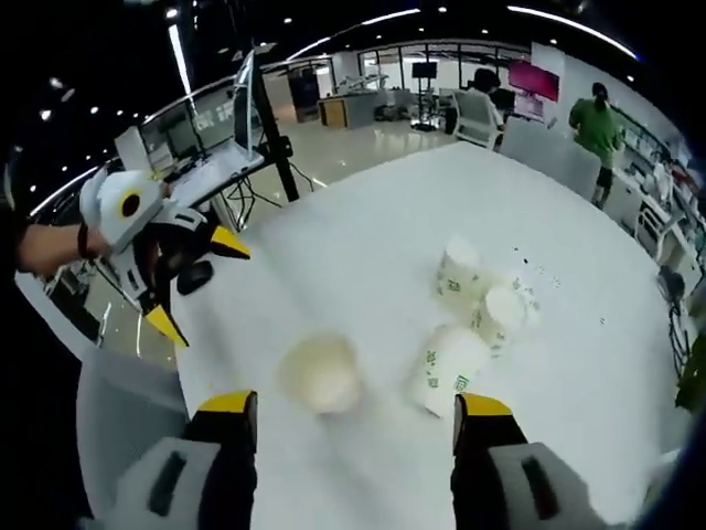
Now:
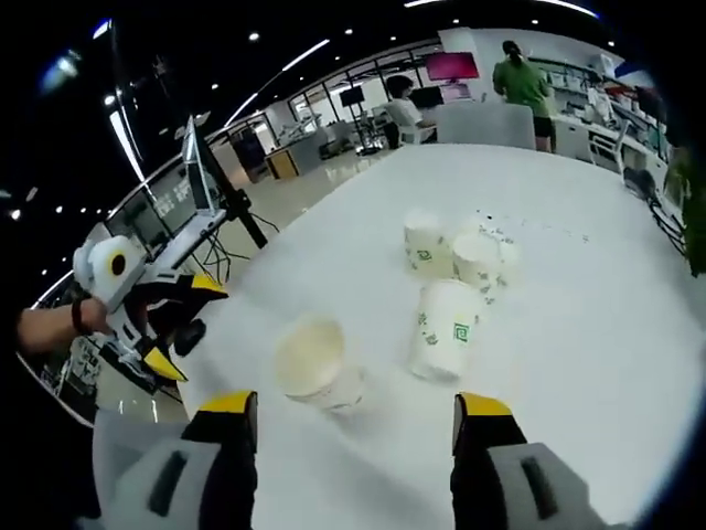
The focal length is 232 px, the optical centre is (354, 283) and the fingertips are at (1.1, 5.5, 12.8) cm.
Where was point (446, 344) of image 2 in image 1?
[445, 391]
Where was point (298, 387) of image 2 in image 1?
[298, 394]
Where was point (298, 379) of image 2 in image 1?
[299, 387]
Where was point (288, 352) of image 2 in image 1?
[295, 360]
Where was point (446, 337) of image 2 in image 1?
[447, 385]
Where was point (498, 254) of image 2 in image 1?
[522, 322]
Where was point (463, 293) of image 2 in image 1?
[477, 349]
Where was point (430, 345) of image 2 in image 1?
[431, 386]
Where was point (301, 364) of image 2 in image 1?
[306, 377]
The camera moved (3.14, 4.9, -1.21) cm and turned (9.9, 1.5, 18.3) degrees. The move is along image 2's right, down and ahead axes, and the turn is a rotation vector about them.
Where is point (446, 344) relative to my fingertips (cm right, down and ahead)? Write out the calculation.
Same point in image 1: (445, 391)
Lens distortion: too large to triangulate
Depth ≈ 18.7 cm
Right of the camera ≈ 8.0 cm
Down from the camera ≈ 5.3 cm
From the fingertips = (right, down, depth) − fingertips = (8.0, 5.3, 18.7) − (1.1, 5.5, 12.8) = (6.9, -0.2, 5.9) cm
Between the fingers? no
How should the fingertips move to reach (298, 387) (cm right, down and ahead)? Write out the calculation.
Same point in image 1: (298, 394)
Lens distortion: small
With the camera's turn undone = (298, 394) rotated by (-9.9, -1.5, -18.3) degrees = (334, 464)
Shift in y = 464 − 387 = 77 px
Pixels from centre = 464 − 283 = 181 px
Depth = (focal length × move down − pixels from centre × move ahead) / shift = (232 × 4.9 − 181 × (-1.21)) / 77 = (1136.8 − (-219.01)) / 77 = 1355.81 / 77 = 17.6 cm
Right of the camera ≈ -4.7 cm
Down from the camera ≈ 8.7 cm
From the fingertips = (right, down, depth) − fingertips = (-4.7, 8.7, 17.6) − (1.1, 5.5, 12.8) = (-5.8, 3.2, 4.8) cm
Between the fingers? no
